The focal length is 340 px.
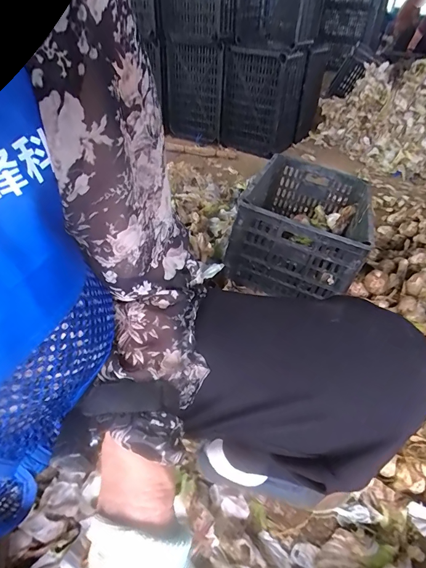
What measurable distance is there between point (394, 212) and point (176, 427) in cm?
130.1

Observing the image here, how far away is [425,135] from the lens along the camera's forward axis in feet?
4.944

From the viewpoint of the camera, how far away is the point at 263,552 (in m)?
0.490

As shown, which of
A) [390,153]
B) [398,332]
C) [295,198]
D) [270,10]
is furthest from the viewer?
[390,153]

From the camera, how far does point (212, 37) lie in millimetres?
1441

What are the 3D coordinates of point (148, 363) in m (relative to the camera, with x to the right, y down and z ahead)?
(-0.049, 0.061, 0.264)

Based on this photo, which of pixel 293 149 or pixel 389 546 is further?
pixel 293 149

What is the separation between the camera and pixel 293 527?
1.711ft

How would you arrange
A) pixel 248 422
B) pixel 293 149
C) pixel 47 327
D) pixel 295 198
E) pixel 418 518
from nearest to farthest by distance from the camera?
1. pixel 47 327
2. pixel 248 422
3. pixel 418 518
4. pixel 295 198
5. pixel 293 149

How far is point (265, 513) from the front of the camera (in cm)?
53.5

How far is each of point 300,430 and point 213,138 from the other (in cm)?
172.8

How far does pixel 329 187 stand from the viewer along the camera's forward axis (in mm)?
1075

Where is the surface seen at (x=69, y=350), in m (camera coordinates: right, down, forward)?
(-0.090, 0.042, 0.217)

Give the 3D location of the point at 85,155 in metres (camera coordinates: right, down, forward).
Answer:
(-0.063, -0.063, 0.171)

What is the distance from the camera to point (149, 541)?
200 mm

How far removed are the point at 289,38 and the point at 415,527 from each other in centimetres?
166.4

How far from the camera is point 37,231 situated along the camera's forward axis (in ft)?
0.554

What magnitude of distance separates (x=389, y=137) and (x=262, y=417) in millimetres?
1785

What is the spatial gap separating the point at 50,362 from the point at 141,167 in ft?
0.433

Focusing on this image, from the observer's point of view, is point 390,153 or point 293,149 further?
point 293,149

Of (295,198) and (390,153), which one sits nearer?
(295,198)

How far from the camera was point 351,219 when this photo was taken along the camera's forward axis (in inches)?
40.68

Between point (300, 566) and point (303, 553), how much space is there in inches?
0.62
